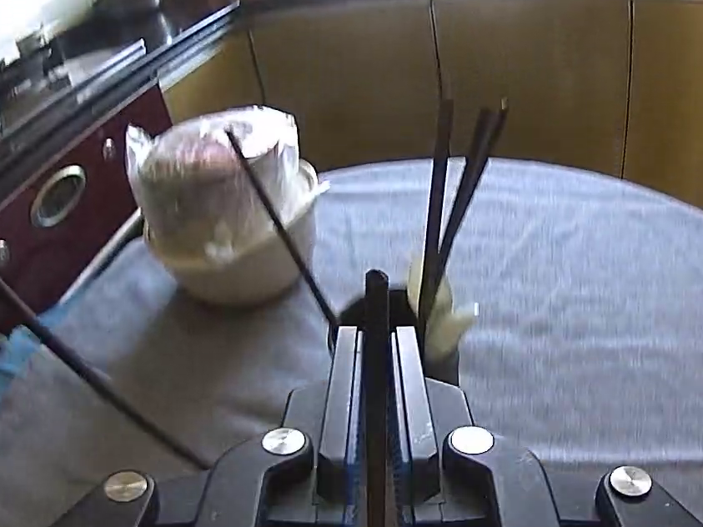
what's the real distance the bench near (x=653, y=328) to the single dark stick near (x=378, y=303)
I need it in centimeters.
around 35.5 cm
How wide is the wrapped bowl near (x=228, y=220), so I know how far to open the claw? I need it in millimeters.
around 156 mm
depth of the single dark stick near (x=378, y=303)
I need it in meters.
around 0.130 m
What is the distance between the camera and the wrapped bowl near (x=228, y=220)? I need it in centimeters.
around 42.7 cm
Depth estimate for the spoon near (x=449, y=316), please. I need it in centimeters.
around 29.2 cm
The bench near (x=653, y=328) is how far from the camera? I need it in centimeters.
around 38.0 cm
